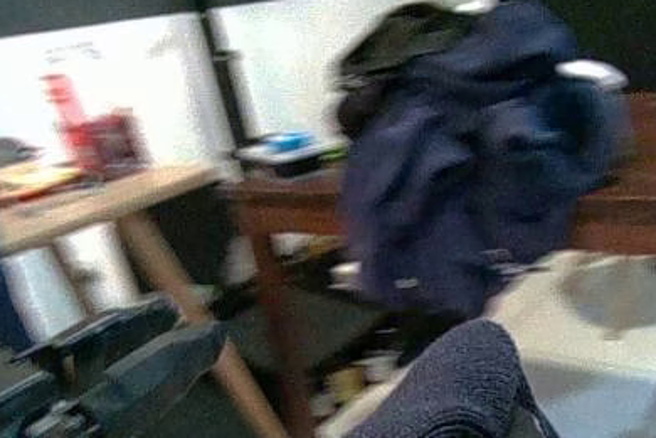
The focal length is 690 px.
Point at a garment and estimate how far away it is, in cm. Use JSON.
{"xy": [483, 145], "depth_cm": 66.1}
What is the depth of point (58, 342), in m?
0.24
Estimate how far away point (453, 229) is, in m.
0.70
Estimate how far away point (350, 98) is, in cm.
76.2
